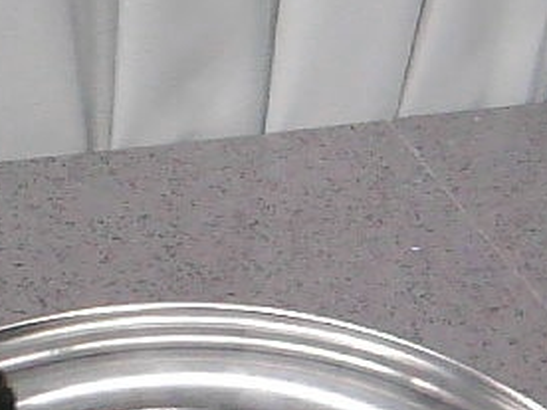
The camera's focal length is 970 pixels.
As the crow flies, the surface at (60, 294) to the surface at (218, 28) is 7in.
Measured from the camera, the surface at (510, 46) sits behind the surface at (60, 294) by 7in.
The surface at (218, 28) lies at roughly 22in from the camera.
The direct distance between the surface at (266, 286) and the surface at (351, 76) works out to 7in.
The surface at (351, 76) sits 23in from the camera.
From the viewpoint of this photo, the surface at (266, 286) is 19in away.
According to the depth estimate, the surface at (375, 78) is 24in from the camera.
